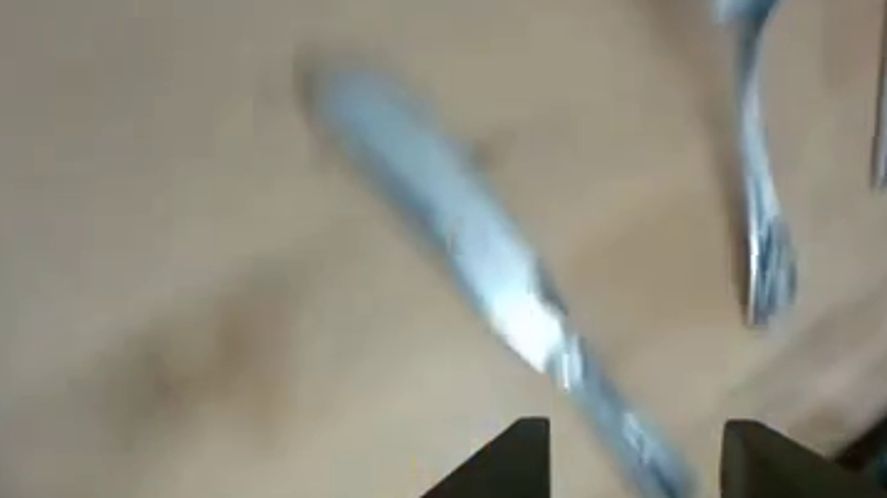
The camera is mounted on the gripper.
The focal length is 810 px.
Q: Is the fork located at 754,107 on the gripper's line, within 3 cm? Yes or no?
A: no
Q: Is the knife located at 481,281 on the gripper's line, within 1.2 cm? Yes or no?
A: no
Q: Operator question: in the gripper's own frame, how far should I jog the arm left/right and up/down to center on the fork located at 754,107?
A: right by 5.4 cm, then up by 3.1 cm
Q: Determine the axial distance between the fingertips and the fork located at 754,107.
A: 15.1 cm
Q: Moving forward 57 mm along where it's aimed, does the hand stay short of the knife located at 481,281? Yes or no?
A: yes
